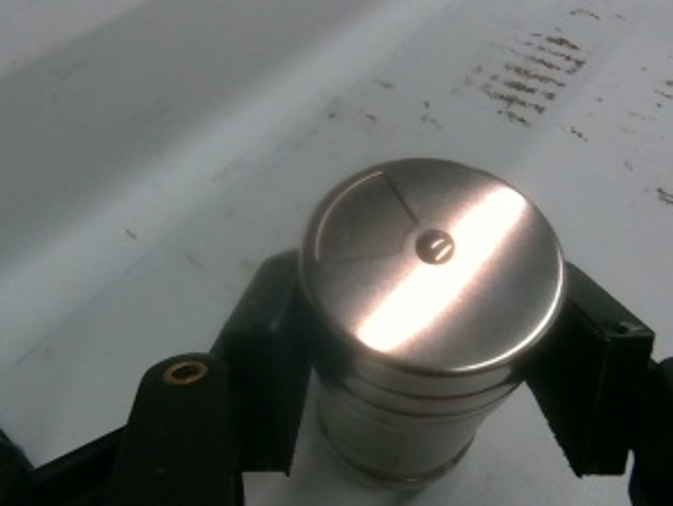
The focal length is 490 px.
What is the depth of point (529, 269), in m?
0.06
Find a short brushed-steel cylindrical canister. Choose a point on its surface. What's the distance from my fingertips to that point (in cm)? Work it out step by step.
Where the fingertips would meet: at (410, 280), depth ≈ 11.2 cm
Short brushed-steel cylindrical canister: at (434, 269), depth ≈ 6.3 cm
Forward = object depth - fingertip depth = 6.3 - 11.2 = -4.9 cm
Right of the fingertips ≈ -0.1 cm
Down from the fingertips ≈ -0.2 cm
Distance = √(forward² + right² + down²) = √((-4.9)² + (-0.1)² + (-0.2)²) = 4.9 cm
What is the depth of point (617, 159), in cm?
19.9
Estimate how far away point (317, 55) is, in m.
0.24
